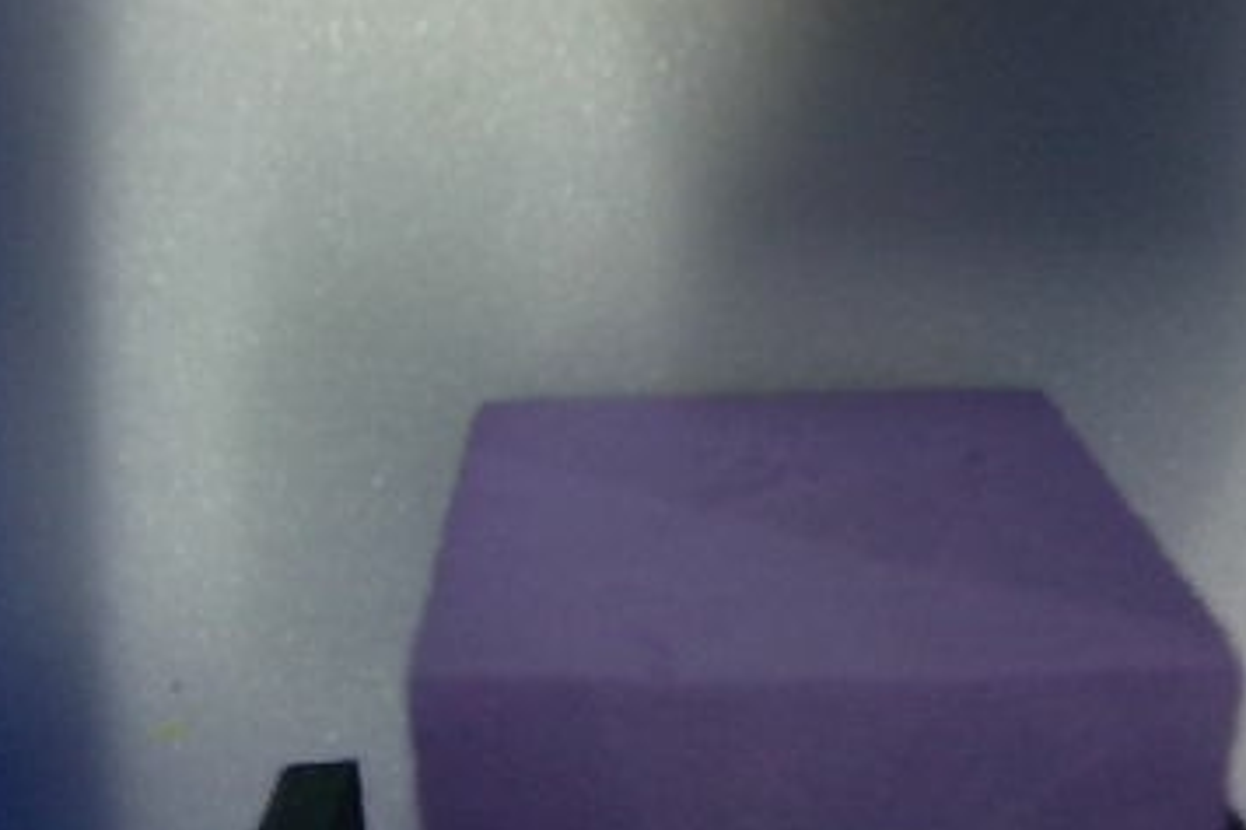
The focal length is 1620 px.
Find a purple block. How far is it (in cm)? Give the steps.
Pixel: (824, 751)
Endpoints: (414, 738), (1233, 738)
Size in the image = 1233 - 414 = 819 px
True size ≈ 6.0 cm
Depth = focal length × true size / size in the image = 1620 × 6.0 / 819 = 11.9 cm
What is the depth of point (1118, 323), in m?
0.18
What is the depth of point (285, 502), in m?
0.18
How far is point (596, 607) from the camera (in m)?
0.13
